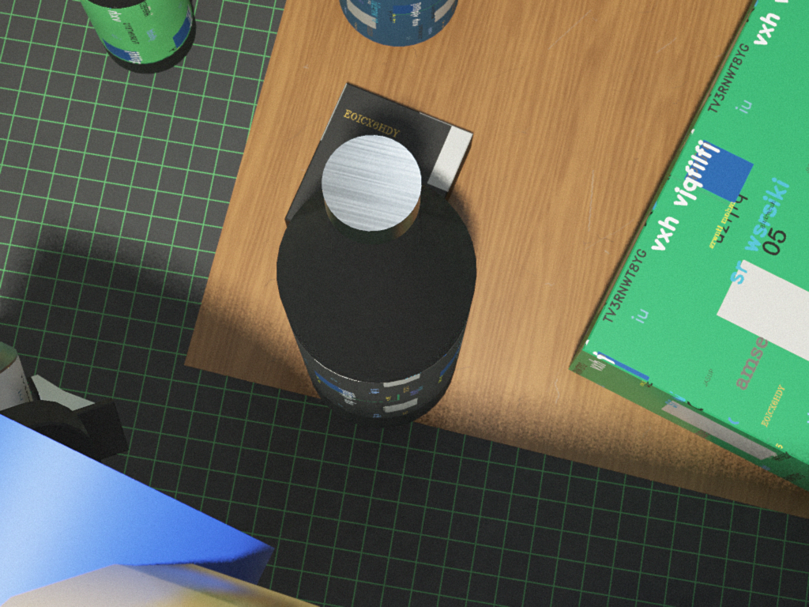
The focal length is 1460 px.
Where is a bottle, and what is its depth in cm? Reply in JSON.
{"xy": [377, 285], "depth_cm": 50.1}
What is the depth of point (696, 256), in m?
0.685
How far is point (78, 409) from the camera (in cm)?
48.5
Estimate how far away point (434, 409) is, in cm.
72.8
